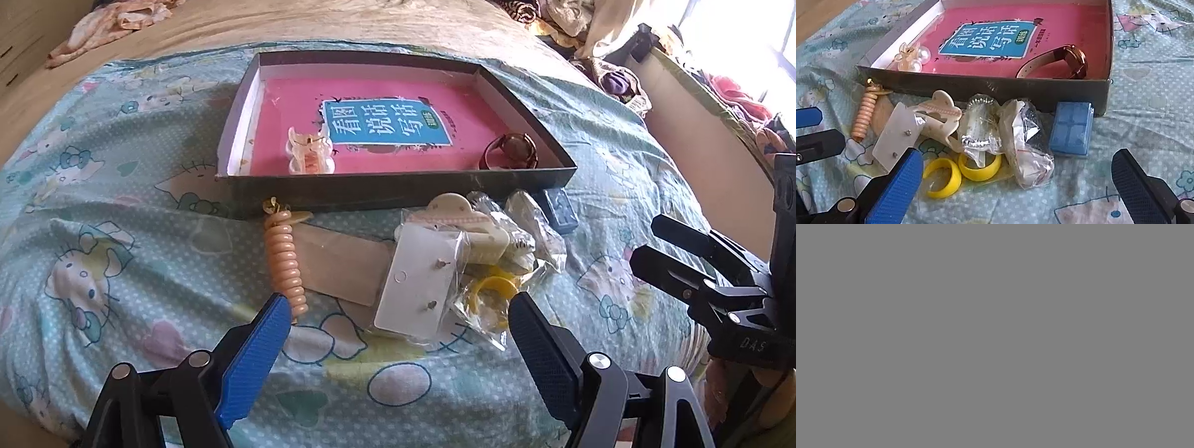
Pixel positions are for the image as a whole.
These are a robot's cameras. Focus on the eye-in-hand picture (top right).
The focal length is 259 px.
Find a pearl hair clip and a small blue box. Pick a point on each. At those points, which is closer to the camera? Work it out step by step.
Pearl hair clip: at (912, 55), depth: about 30.1 cm
Small blue box: at (1072, 128), depth: about 19.9 cm
Compare the depths: 19.9 < 30.1
Answer: small blue box
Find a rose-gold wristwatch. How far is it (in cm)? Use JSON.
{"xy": [1078, 62], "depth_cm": 24.3}
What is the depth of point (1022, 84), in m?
0.222
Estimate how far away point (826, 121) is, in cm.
28.1
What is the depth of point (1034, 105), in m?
0.238
